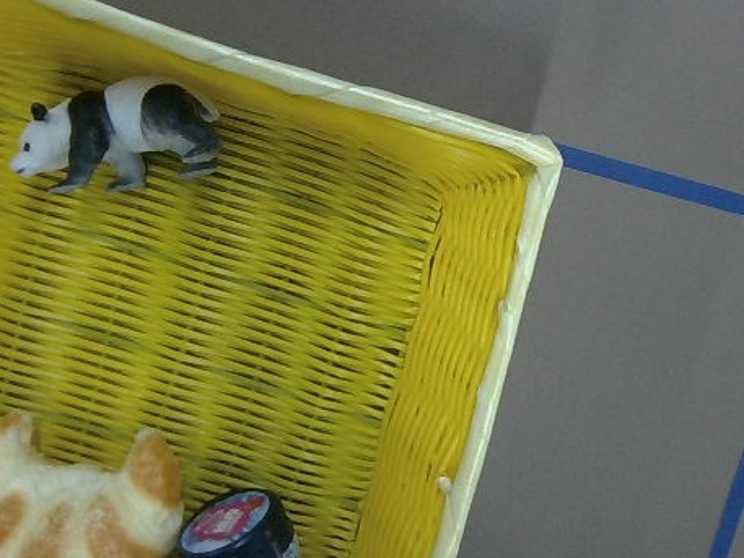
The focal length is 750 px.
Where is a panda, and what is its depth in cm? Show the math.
Position in the image: (145, 113)
Edges: (16, 154), (216, 117)
Apparent size = √((216 − 16)² + (154 − 117)²) = 203 px
Real size ≈ 8.3 cm
Distance from the camera = focal length × real size ÷ apparent size = 750 × 8.3 ÷ 203 = 30.7 cm
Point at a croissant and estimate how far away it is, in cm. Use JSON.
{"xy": [36, 521], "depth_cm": 32.9}
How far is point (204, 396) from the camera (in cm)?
36.4
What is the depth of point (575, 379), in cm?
38.0
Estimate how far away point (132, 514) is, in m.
0.334
